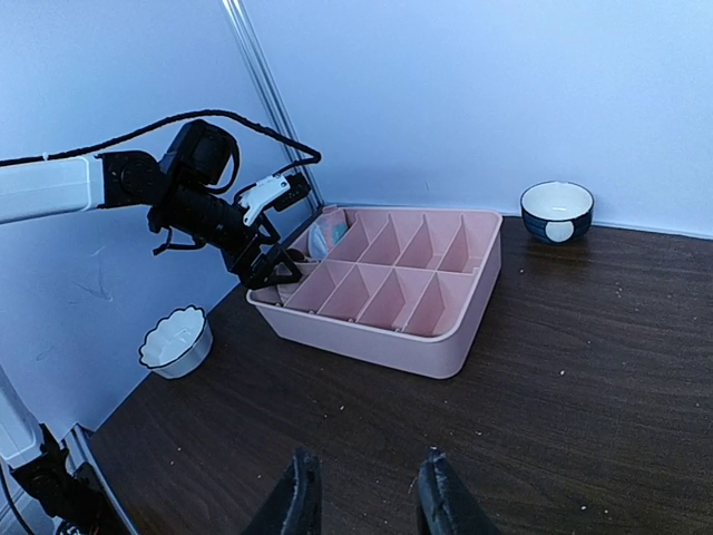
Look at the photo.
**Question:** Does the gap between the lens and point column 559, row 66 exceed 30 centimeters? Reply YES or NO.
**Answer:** YES

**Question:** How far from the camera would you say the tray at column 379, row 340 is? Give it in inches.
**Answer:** ~15.8 inches

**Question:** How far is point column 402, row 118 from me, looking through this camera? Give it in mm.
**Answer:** ~650 millimeters

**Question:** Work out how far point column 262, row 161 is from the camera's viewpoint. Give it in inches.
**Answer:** ~31.4 inches

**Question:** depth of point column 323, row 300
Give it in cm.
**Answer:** ~55.4 centimeters

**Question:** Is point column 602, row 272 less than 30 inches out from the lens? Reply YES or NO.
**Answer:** YES

